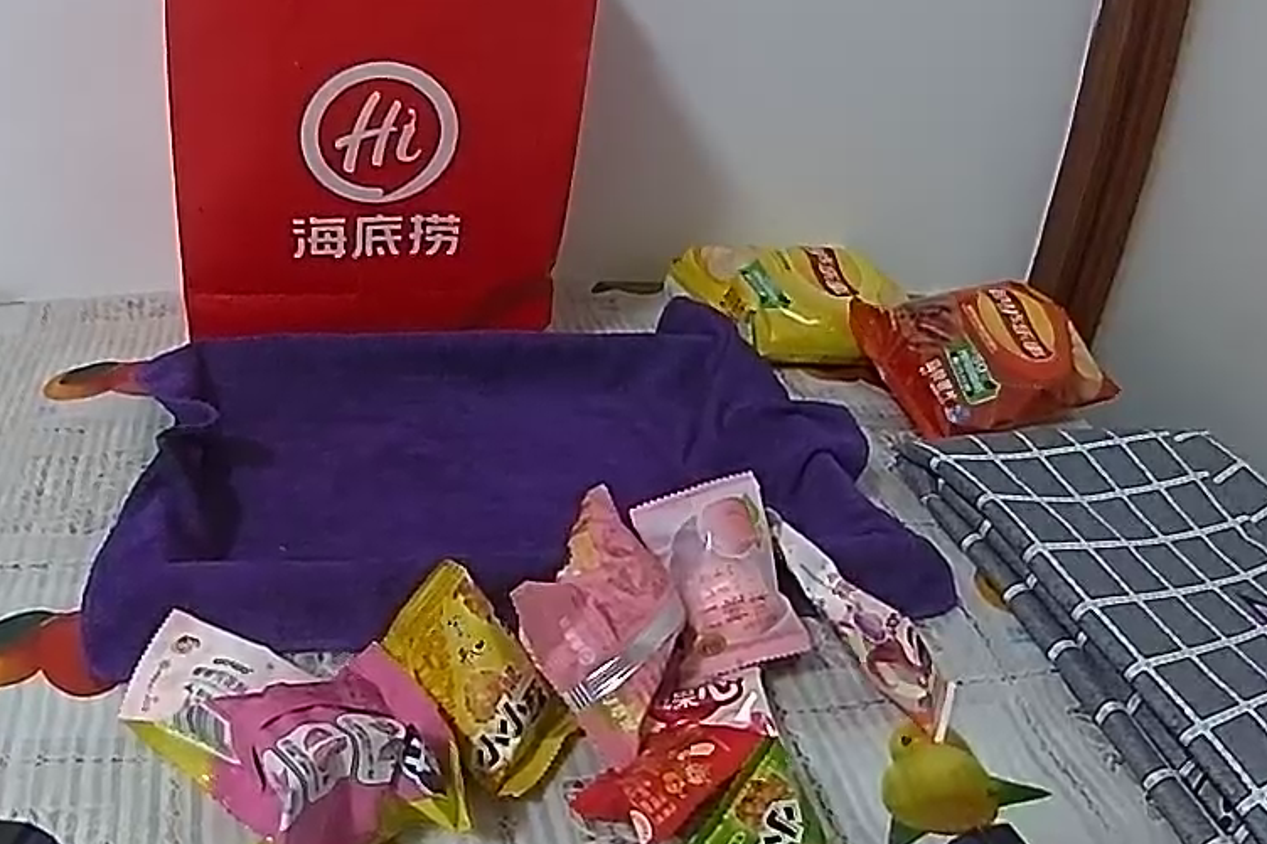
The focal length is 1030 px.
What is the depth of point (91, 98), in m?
0.594
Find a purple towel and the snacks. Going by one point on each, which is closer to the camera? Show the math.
Purple towel: at (423, 447), depth: about 54.9 cm
Snacks: at (524, 699), depth: about 37.7 cm
Depths: 37.7 < 54.9
Closer to the camera: snacks
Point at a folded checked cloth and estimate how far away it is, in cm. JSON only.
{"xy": [1198, 615], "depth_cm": 44.7}
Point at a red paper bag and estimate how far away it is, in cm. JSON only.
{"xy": [381, 127], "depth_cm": 52.6}
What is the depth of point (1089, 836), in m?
0.365
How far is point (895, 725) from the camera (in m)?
0.416
